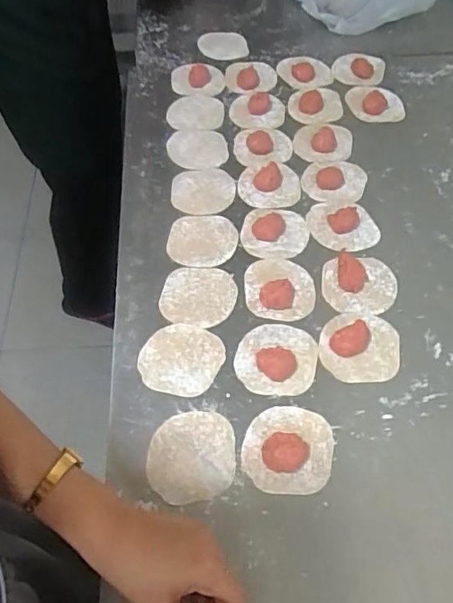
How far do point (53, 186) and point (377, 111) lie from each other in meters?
0.734

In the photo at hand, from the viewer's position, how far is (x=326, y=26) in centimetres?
87.5

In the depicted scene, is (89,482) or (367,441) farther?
(367,441)

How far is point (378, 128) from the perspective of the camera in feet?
2.468

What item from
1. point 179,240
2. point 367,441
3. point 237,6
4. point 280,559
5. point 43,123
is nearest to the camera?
point 280,559

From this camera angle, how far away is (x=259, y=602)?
0.453 metres

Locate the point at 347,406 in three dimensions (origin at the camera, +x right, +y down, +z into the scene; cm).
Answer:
(12.2, 10.4, 53.9)

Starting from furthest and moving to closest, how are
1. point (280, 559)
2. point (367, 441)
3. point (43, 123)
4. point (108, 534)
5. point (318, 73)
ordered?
1. point (43, 123)
2. point (318, 73)
3. point (367, 441)
4. point (280, 559)
5. point (108, 534)

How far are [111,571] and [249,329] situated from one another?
0.898ft

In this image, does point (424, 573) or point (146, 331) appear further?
point (146, 331)

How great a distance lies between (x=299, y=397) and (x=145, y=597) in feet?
0.760

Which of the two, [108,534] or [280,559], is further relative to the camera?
[280,559]

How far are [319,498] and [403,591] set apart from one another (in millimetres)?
94

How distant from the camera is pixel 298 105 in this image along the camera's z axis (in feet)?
2.564

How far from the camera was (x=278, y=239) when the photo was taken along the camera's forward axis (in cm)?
64.3

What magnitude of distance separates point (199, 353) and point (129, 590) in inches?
9.18

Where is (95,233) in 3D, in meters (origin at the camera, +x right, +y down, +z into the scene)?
(-0.316, -0.165, 1.208)

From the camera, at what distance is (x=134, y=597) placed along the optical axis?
0.395m

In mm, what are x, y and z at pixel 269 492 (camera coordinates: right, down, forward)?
(39, 174, 495)

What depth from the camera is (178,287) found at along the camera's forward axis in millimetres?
607

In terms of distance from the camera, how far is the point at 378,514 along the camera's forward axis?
1.615 ft

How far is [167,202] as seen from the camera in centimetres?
67.8

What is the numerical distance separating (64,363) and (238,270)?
0.956m
